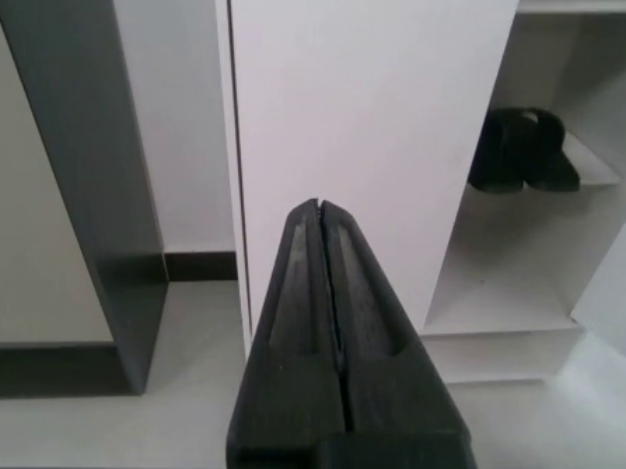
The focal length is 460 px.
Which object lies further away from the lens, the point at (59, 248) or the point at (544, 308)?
Given the point at (59, 248) and the point at (544, 308), the farther one from the lens is the point at (544, 308).

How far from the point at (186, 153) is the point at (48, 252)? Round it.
The distance from the point at (48, 252) to the point at (186, 153) is 28 cm.

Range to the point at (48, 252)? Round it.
The point at (48, 252) appears at a camera distance of 49 cm.

